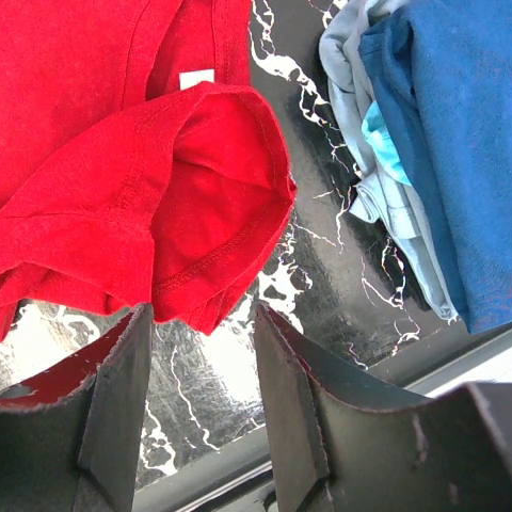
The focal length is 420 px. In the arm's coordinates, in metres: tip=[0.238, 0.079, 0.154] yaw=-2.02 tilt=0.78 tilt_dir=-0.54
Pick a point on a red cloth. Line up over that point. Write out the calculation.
Red cloth: pixel (9, 173)
Going straight down, the gripper lands at: (187, 274)
Gap right in the picture ≈ -0.114 m
Gap up in the picture ≈ 0.065 m
Picture right, in the arm's axes = (cos(yaw), sin(yaw)) = (cos(-2.02), sin(-2.02)) = (-0.434, -0.901)
Picture up, in the arm's axes = (-sin(yaw), cos(yaw)) = (0.901, -0.434)
Move = gap right × picture right + gap up × picture up = -0.114 × (-0.434, -0.901) + 0.065 × (0.901, -0.434) = (0.108, 0.075) m
Target = tip + move = (0.238, 0.079) + (0.108, 0.075) = (0.346, 0.154) m
Distance to move = √(0.108² + 0.075²) = 0.131 m
Already lined up (within 0.02 m)? 0.131 ≥ 0.02, so no
